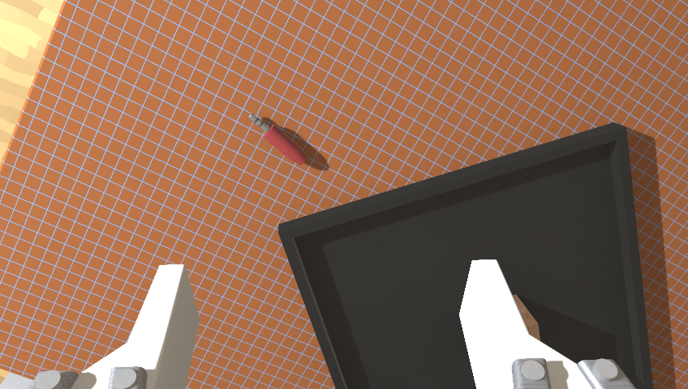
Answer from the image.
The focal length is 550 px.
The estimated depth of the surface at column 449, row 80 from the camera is 12.8 inches.
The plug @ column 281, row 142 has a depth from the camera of 12.5 inches.
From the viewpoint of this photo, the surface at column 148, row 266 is 13.7 inches away.
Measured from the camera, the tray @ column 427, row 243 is 14.0 inches away.
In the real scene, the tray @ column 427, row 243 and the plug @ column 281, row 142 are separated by 4.6 inches, point to point.
